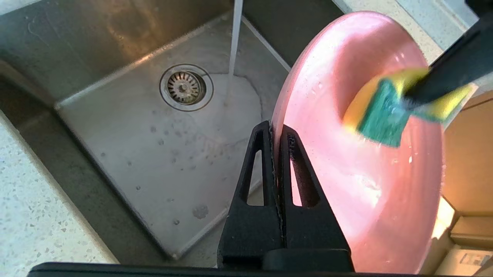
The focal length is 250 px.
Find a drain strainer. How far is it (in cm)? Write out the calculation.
Pixel: (185, 84)
Endpoints: (160, 87), (213, 87)
Apparent span = 213 - 160 = 53 px
Actual span: about 11.6 cm
Distance = focal length * actual span / apparent span = 250 * 11.6 / 53 = 54.7 cm
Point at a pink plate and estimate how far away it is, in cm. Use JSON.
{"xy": [380, 180], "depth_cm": 20.6}
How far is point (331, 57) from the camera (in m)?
0.16
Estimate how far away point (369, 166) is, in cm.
20.0
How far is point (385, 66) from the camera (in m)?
0.19
